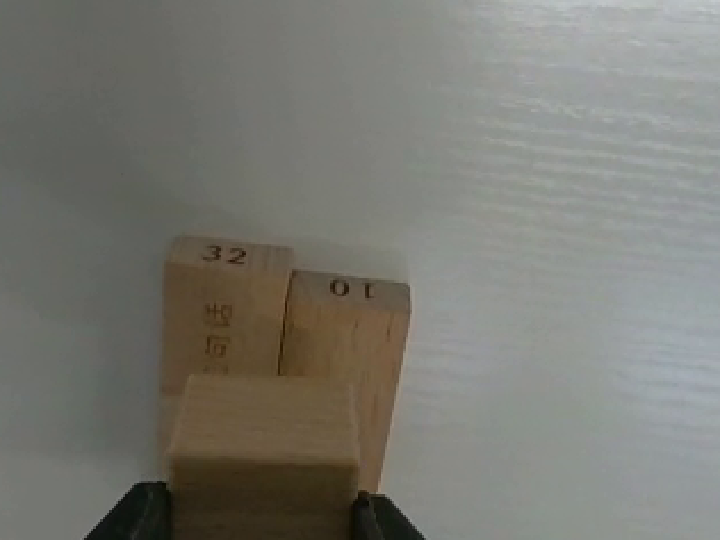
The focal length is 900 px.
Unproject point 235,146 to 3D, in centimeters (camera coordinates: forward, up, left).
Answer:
(17.7, 2.4, 2.4)

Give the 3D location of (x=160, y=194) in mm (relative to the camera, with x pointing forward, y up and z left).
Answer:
(181, 15, 40)

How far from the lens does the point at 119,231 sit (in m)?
0.184

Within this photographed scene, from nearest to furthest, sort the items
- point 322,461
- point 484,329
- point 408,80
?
1. point 322,461
2. point 408,80
3. point 484,329

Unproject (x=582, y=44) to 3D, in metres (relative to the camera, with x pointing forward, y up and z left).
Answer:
(0.169, 0.040, -0.039)

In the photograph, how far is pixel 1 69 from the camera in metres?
0.171

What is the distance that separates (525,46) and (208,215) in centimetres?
6.8

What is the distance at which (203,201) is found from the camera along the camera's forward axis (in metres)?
0.181

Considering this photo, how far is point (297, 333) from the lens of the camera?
17.9cm

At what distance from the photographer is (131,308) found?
192mm

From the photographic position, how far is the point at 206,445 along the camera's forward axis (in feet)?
0.437

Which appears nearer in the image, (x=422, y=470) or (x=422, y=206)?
(x=422, y=206)

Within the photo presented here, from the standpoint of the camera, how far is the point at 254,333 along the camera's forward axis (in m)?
0.178

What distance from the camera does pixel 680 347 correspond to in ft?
0.633

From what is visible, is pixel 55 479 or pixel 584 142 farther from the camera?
pixel 55 479

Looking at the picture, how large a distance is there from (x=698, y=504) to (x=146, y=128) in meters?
0.149

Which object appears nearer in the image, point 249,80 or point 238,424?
point 238,424

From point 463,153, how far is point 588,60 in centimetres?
2.7

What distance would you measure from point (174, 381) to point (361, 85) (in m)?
0.070

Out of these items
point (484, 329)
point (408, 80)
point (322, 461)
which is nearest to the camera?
point (322, 461)

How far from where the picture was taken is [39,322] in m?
0.193

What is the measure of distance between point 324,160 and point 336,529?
0.074 meters
